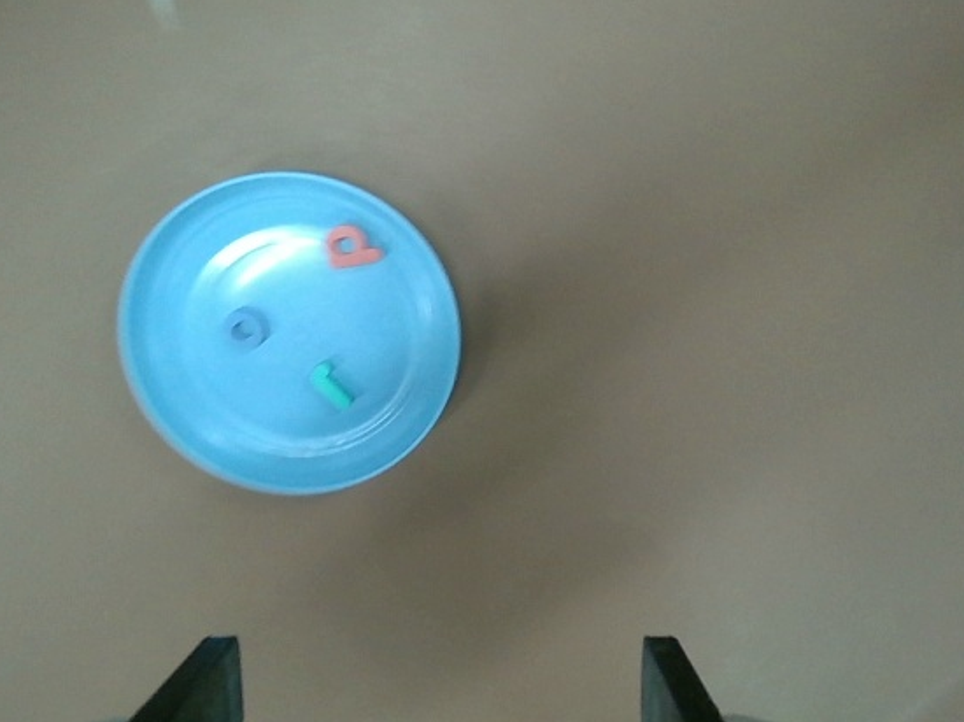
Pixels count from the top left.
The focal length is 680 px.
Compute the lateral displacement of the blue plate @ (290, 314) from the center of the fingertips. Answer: Roughly 0.112 m to the left for the blue plate.
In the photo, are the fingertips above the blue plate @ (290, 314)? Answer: No.
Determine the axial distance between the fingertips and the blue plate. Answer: Close to 0.263 m.
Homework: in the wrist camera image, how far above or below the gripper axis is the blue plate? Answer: Approximately 0.088 m up.
